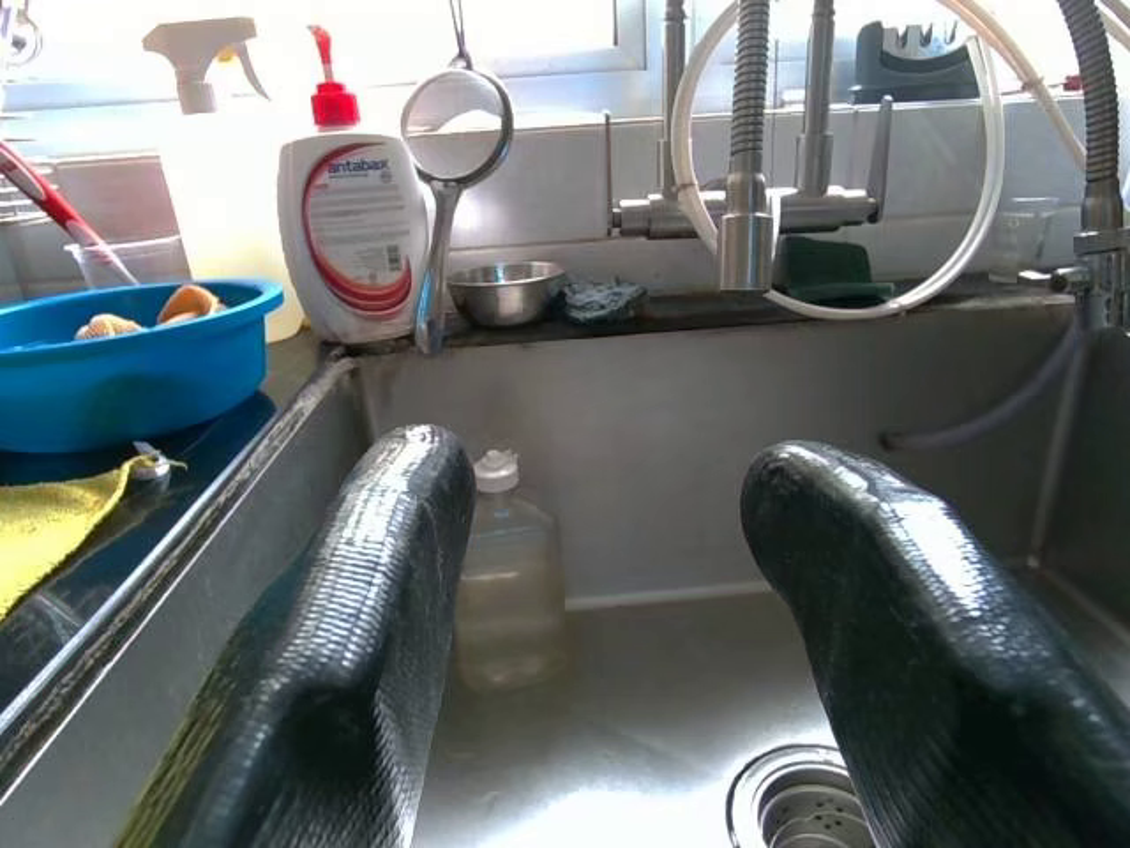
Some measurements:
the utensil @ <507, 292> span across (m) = 0.075
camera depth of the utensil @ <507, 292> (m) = 0.478
